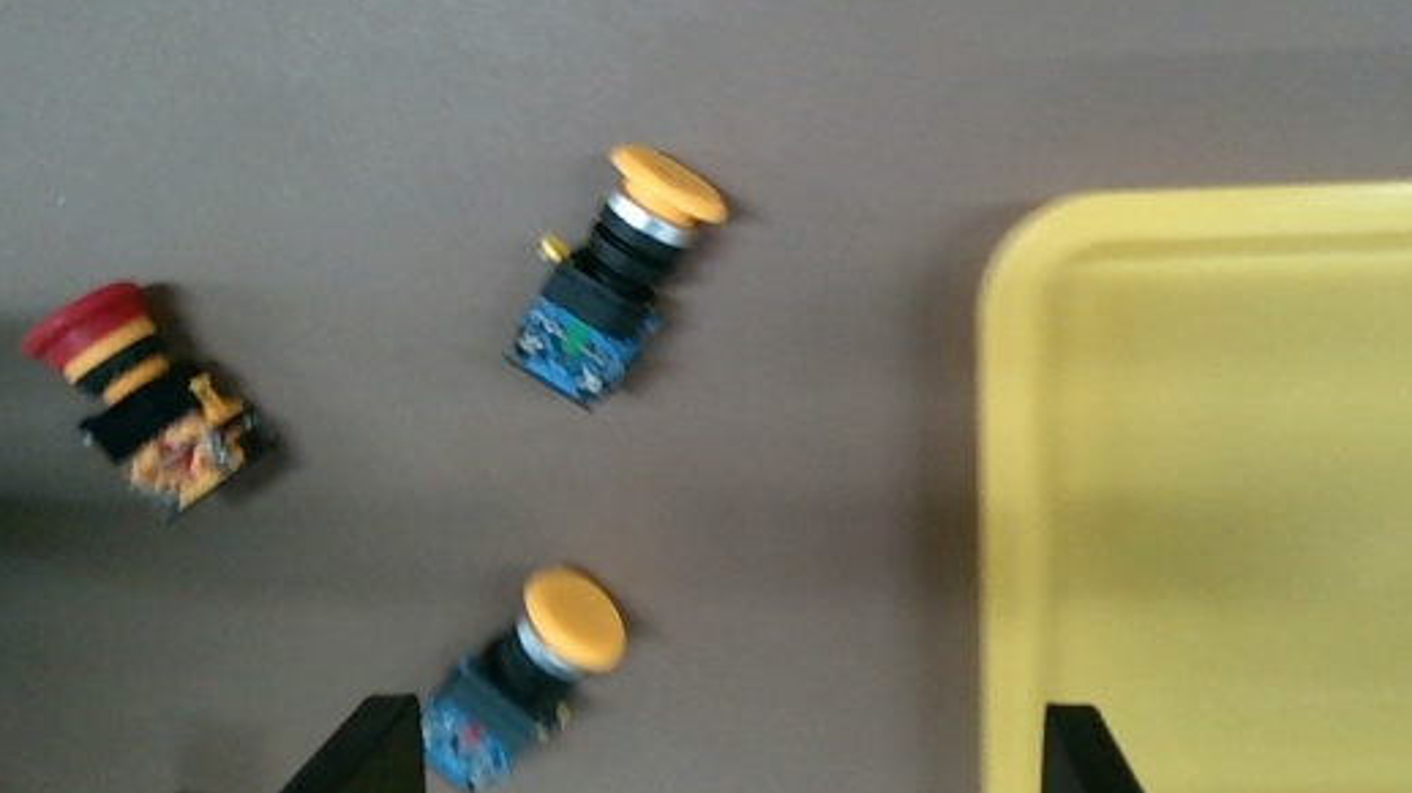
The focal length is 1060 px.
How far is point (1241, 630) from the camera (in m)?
0.365
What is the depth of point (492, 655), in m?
0.367
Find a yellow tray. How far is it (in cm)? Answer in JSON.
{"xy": [1331, 448], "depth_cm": 35.1}
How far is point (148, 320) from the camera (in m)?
0.352
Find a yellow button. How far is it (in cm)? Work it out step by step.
Pixel: (573, 611)
Edges: (533, 575), (618, 660)
Apparent span = sqrt((618 - 533)**2 + (660 - 575)**2) = 120 px
Real span ~ 4.0 cm
Depth = focal length * real span / apparent span = 1060 * 4.0 / 120 = 35.3 cm
